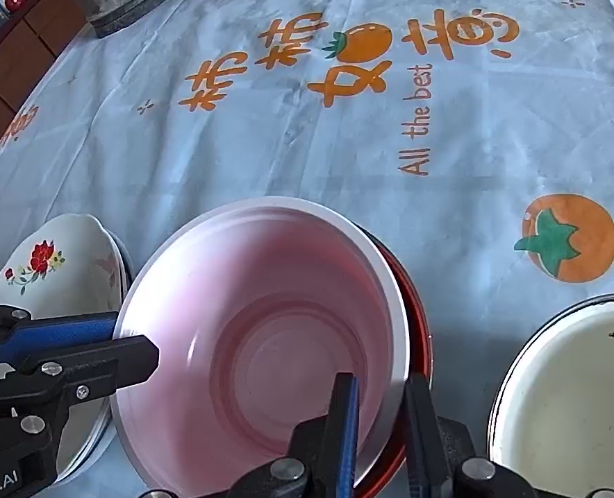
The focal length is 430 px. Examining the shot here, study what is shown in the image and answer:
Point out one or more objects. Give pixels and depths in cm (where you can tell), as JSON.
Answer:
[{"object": "pink bowl", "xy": [265, 347], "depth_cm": 18.6}, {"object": "white flowered plate", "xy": [50, 263], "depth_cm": 27.0}, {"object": "red bowl", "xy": [417, 331]}]

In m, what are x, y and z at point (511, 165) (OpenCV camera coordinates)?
(0.114, -0.049, 0.218)

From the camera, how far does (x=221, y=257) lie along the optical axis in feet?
0.575

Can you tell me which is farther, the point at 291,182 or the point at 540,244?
the point at 291,182

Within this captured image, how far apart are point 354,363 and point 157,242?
0.572 feet

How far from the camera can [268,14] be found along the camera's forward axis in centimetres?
38.9

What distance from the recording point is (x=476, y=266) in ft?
0.650

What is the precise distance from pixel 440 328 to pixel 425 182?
86mm

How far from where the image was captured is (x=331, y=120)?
28.0 cm

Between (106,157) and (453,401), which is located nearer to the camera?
(453,401)

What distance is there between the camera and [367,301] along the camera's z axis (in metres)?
0.151

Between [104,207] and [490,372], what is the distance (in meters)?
0.305

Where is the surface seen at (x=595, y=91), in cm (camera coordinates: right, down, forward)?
(18.8, -11.1, 22.4)

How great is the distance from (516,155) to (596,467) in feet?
0.569

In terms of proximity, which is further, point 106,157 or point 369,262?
point 106,157

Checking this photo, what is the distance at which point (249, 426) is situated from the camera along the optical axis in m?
0.174

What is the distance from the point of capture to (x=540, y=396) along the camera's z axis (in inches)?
6.10

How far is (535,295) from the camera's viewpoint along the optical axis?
18.1cm
